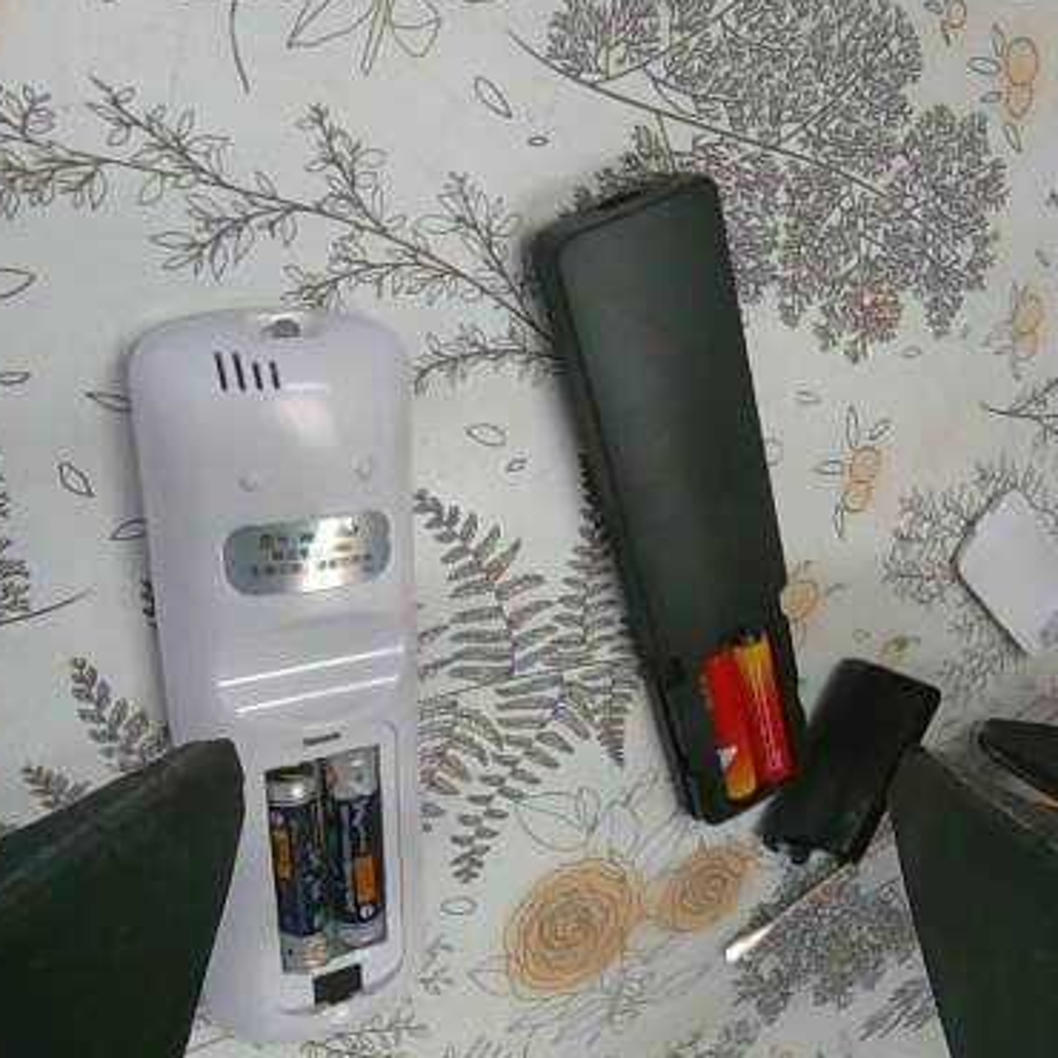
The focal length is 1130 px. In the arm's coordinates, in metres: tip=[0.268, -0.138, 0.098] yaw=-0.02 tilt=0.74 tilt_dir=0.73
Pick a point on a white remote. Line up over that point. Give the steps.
White remote: pixel (273, 661)
Spot straight below the gripper: (380, 628)
Offset right in the picture ≈ -0.020 m
Offset up in the picture ≈ -0.002 m
Picture right, in the arm's axes = (cos(yaw), sin(yaw)) = (cos(-0.02), sin(-0.02)) = (1.000, -0.020)
Picture up, in the arm's axes = (-sin(yaw), cos(yaw)) = (0.020, 1.000)
Move = offset right × picture right + offset up × picture up = -0.020 × (1.000, -0.020) + (-0.002) × (0.020, 1.000) = (-0.020, -0.002) m
Target = tip + move = (0.268, -0.138) + (-0.020, -0.002) = (0.248, -0.140) m
Distance to move = √((-0.020)² + (-0.002)²) = 0.02010 m
Already lined up (within 0.02 m)? 0.02010 ≥ 0.02, so no
